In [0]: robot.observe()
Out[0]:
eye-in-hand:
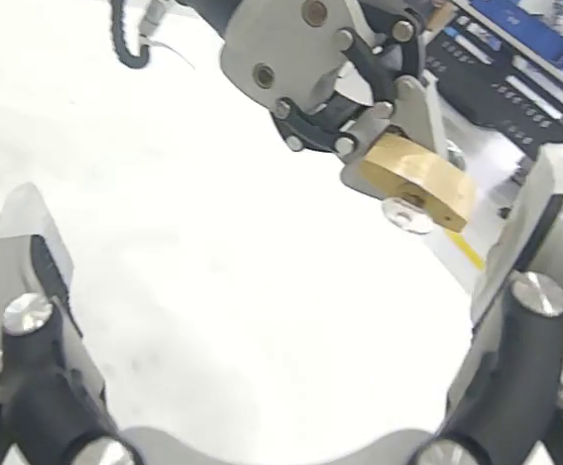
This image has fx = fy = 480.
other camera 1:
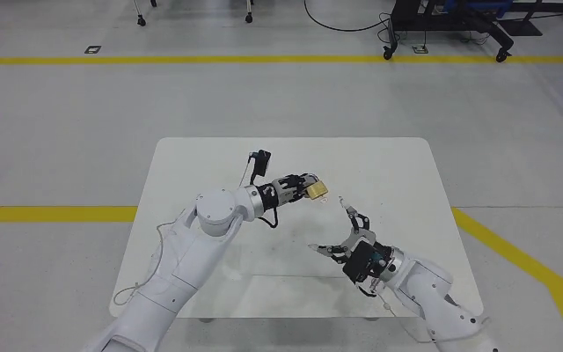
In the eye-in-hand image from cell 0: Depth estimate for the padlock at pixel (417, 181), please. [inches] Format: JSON {"answer_in": 7.0}
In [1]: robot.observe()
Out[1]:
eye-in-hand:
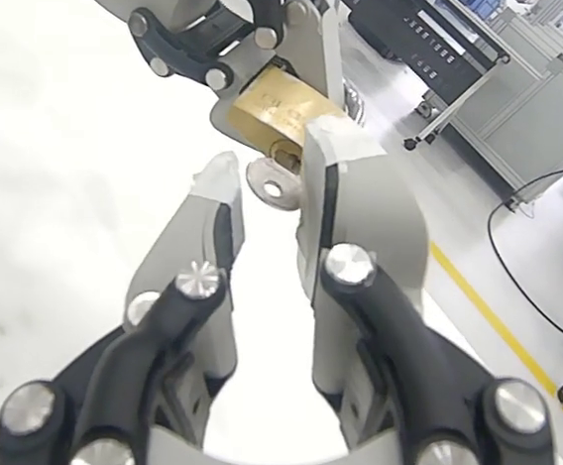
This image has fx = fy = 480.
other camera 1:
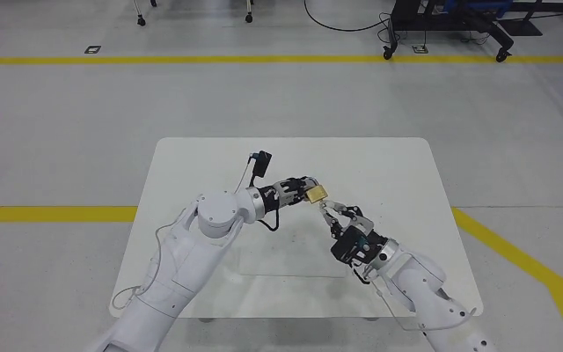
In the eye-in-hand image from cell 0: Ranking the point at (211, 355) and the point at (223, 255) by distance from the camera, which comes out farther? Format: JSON {"answer": "point at (223, 255)"}
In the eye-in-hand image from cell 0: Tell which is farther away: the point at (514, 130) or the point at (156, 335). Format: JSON {"answer": "point at (514, 130)"}
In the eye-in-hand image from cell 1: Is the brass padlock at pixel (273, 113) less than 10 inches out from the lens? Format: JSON {"answer": true}
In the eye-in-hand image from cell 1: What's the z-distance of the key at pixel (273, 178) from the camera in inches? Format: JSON {"answer_in": 5.5}
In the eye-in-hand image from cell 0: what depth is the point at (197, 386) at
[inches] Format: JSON {"answer_in": 12.9}
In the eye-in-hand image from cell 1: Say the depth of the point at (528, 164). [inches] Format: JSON {"answer_in": 107.7}
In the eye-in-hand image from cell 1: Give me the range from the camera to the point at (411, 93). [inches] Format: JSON {"answer_in": 130.7}
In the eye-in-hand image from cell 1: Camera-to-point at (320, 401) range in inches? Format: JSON {"answer_in": 14.3}
